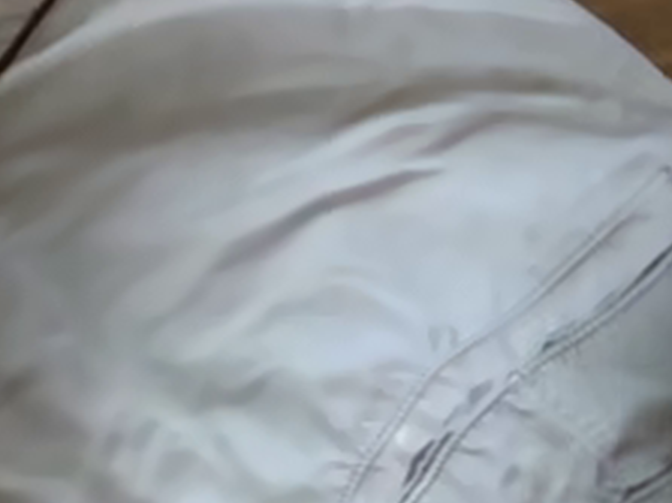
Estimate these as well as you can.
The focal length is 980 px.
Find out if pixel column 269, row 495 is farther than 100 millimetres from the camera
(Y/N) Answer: Y
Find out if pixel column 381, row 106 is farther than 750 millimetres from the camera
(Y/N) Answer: N
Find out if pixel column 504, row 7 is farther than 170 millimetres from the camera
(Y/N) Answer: Y
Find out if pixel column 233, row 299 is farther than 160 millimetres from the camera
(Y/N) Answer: Y
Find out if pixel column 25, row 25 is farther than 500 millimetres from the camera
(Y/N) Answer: N
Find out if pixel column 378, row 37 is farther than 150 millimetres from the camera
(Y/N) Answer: Y
